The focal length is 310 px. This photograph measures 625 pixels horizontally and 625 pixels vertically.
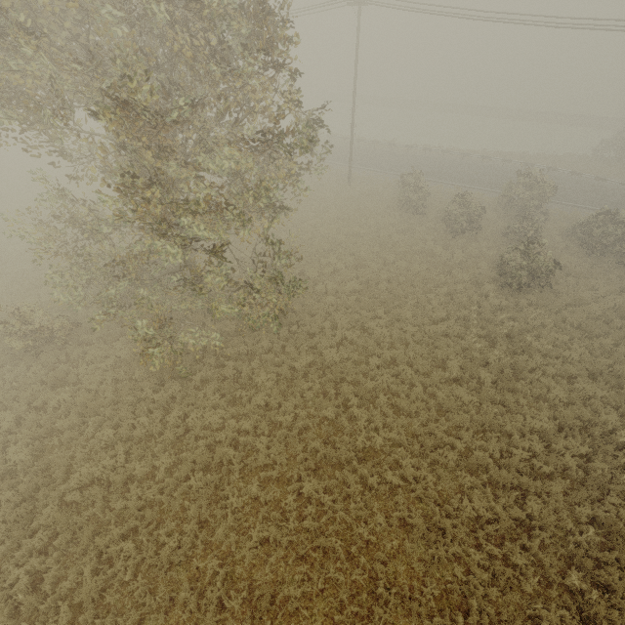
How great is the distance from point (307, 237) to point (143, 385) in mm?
13312

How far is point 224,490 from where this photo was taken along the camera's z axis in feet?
32.1

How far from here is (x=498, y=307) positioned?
52.9 ft

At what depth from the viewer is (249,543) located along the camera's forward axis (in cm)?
848

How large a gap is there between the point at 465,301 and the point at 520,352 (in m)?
3.42

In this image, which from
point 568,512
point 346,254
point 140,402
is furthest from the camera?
point 346,254

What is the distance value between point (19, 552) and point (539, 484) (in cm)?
1479

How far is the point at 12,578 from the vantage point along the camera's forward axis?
26.1ft

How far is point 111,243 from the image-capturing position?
10.9 m

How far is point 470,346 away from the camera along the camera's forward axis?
1380 cm

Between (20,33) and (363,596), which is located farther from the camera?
(363,596)

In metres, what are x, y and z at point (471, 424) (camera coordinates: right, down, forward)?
(5.74, 4.04, 11.30)

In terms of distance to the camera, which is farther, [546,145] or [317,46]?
[317,46]

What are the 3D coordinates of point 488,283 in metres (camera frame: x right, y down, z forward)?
(9.51, -1.55, 16.86)

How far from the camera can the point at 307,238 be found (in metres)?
21.0

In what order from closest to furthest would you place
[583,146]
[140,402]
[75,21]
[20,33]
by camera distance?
[20,33] → [75,21] → [140,402] → [583,146]

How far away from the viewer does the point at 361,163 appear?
108 feet

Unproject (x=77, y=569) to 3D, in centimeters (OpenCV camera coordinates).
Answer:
(-624, 684, 830)

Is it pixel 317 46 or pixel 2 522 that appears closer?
pixel 2 522

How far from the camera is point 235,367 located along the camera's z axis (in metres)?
13.2

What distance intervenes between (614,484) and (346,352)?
9558mm
